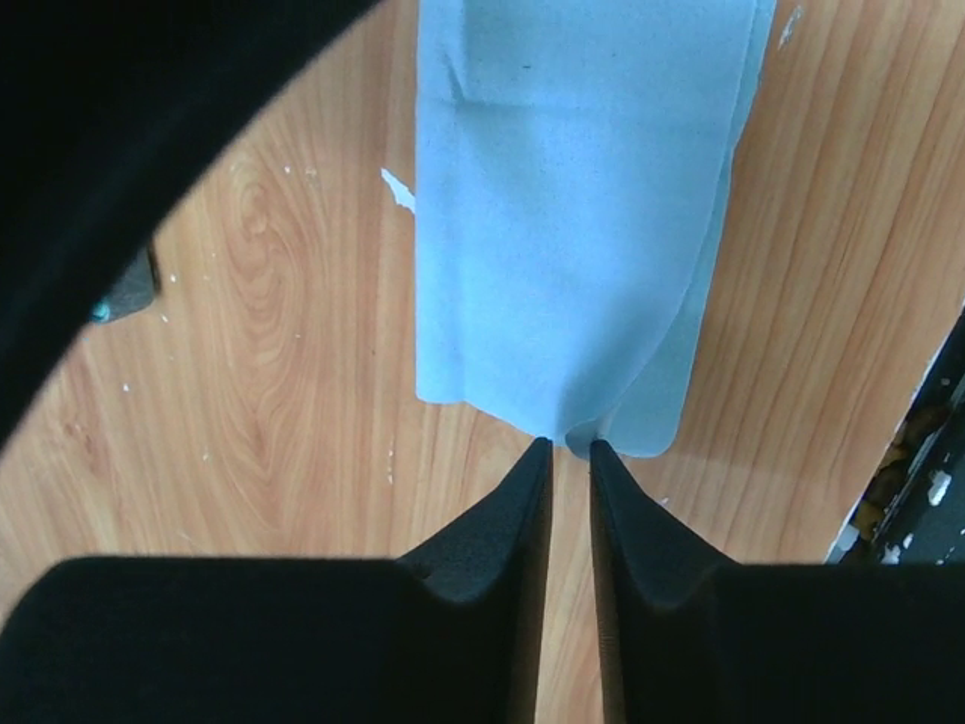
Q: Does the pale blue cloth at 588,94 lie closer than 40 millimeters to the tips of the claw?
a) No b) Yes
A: a
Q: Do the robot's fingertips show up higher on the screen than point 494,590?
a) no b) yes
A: b
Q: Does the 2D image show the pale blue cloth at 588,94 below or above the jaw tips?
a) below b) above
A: b
